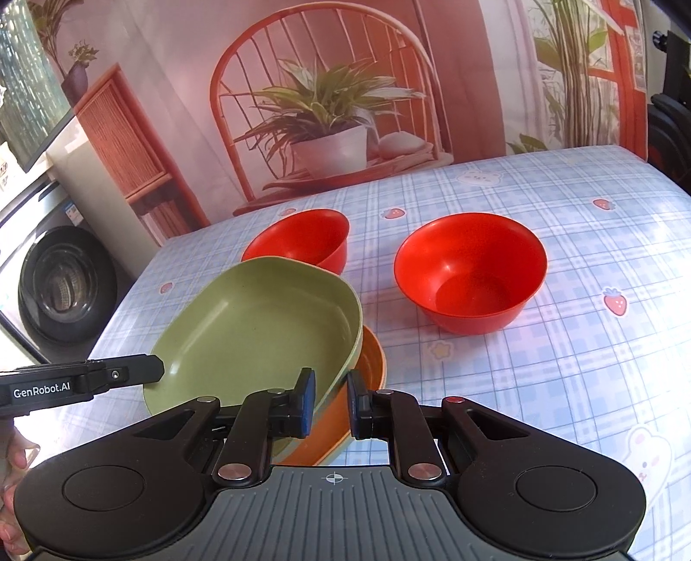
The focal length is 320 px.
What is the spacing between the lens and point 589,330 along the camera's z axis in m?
0.19

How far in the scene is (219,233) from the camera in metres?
0.53

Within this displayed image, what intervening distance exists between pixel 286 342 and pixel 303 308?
0.081ft

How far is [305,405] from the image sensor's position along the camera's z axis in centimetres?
9.8

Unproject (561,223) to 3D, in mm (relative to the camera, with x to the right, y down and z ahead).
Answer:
(245, -82, 272)

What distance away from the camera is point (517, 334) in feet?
0.71

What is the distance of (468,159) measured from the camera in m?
0.54

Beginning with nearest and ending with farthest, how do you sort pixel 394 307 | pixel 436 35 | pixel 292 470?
pixel 292 470, pixel 394 307, pixel 436 35

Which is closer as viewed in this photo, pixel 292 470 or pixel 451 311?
pixel 292 470

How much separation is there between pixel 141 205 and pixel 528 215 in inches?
30.64

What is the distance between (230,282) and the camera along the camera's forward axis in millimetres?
222

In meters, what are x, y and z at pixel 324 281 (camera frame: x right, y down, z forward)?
(-0.003, -0.012, 0.195)

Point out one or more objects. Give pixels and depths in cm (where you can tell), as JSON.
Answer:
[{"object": "orange plate", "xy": [367, 380]}, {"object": "green rounded-square plastic plate", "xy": [258, 327], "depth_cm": 20.6}]

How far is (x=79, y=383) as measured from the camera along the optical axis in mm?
138

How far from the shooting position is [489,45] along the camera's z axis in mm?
365

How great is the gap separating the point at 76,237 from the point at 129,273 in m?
0.38

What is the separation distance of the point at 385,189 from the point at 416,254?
22.0cm

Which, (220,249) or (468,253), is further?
(220,249)
